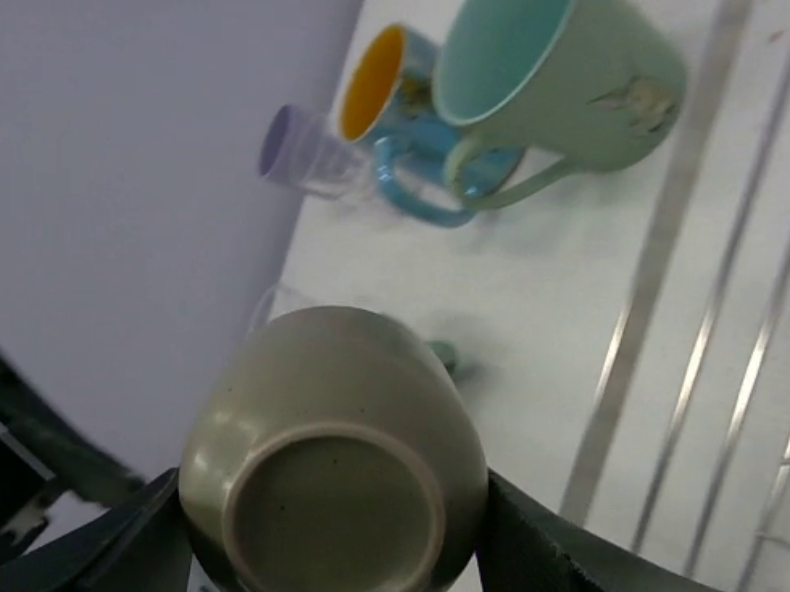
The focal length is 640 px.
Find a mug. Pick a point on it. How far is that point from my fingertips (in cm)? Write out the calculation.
Where the fingertips would meet: pixel (332, 465), depth ≈ 14.9 cm
Mug: pixel (568, 73), depth ≈ 29.6 cm
Forward = object depth − fingertip depth = 29.6 − 14.9 = 14.7 cm
Right of the fingertips ≈ 11.0 cm
Down from the fingertips ≈ -16.7 cm
Straight-line distance = √(forward² + right² + down²) = √(14.7² + 11.0² + (-16.7)²) = 24.8 cm
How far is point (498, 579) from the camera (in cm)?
11.9
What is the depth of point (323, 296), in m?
0.69
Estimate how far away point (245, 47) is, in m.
0.78
